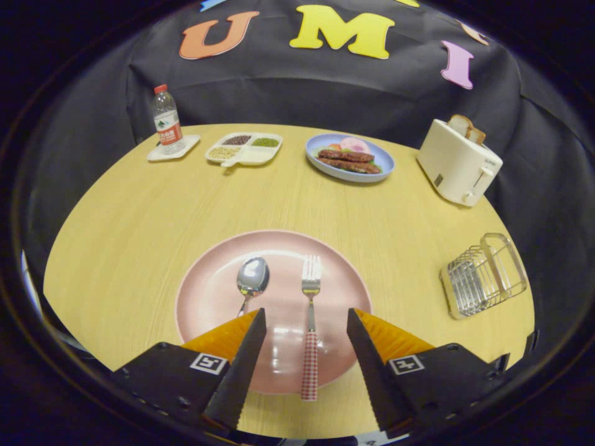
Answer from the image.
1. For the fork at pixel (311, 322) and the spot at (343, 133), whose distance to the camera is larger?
the spot at (343, 133)
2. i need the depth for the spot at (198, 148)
0.453 meters
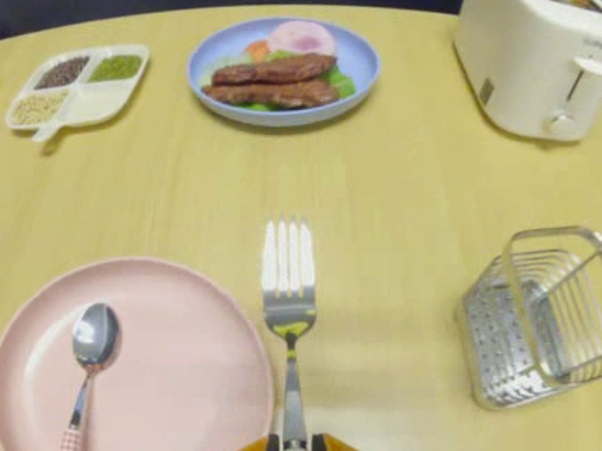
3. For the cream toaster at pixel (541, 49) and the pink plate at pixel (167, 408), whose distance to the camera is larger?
the cream toaster
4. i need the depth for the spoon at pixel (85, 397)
0.264 meters
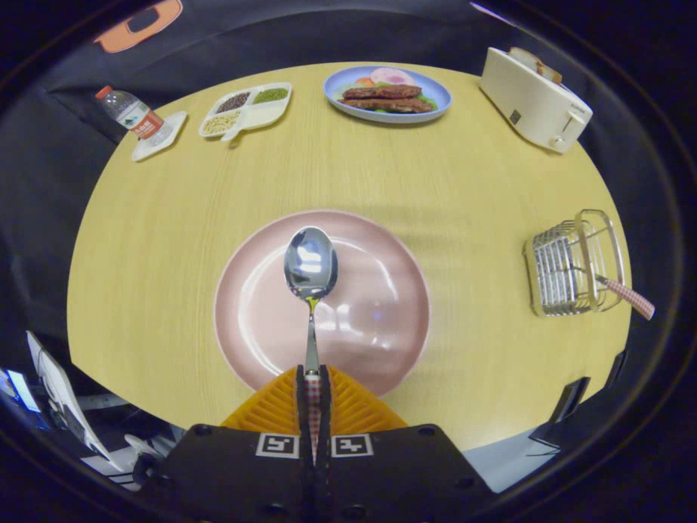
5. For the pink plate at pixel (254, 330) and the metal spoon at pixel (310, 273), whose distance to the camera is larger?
the pink plate
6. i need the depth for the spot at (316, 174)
0.282 meters
